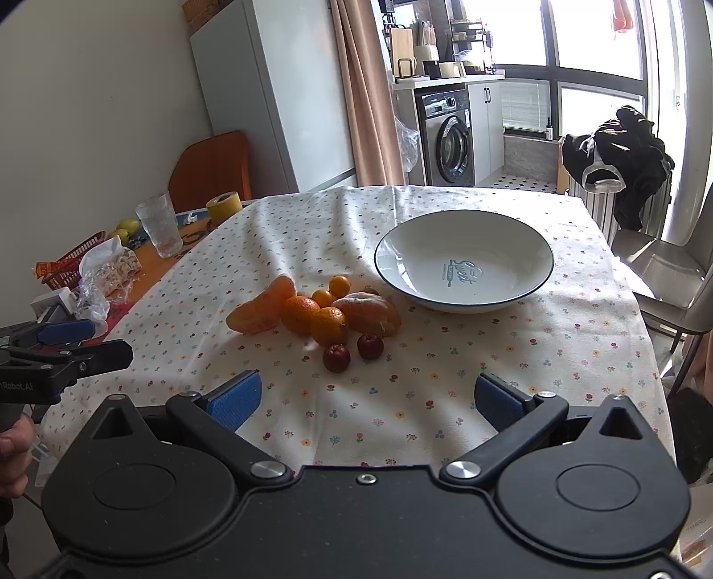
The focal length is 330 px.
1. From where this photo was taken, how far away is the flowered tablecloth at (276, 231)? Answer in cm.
58.3
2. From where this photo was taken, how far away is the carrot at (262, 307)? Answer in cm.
34.9
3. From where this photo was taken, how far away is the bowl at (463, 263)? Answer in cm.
39.9
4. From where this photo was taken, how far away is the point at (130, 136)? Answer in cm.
101.9
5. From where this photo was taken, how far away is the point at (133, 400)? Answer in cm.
30.0
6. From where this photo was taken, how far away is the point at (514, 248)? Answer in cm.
38.5
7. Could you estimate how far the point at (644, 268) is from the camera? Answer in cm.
75.0
